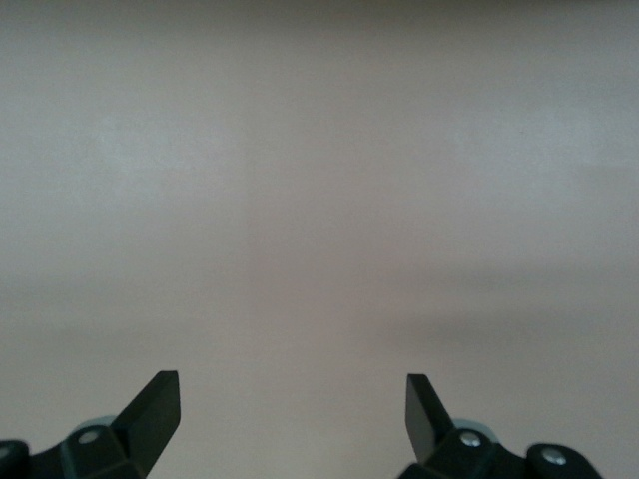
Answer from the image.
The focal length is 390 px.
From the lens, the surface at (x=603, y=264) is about 54.8 centimeters away.
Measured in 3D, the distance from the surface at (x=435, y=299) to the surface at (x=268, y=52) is 41.3 centimeters.
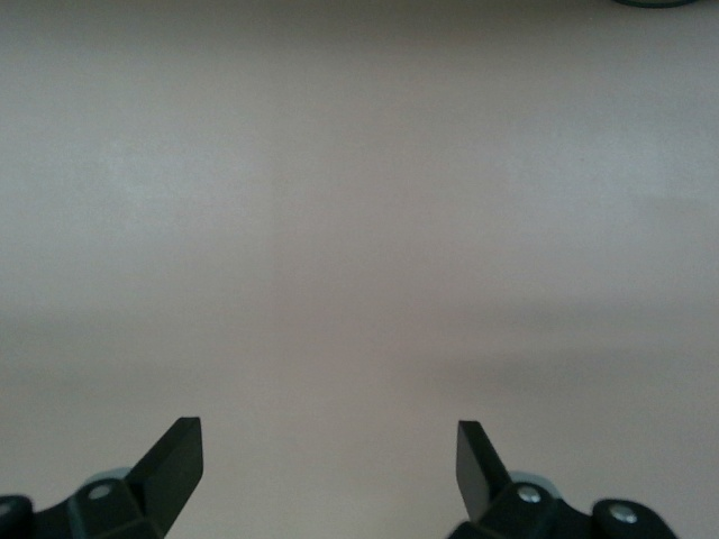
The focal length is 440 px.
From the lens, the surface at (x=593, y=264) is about 54.4 centimeters away.
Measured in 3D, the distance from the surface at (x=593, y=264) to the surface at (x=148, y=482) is 55.8 centimeters.
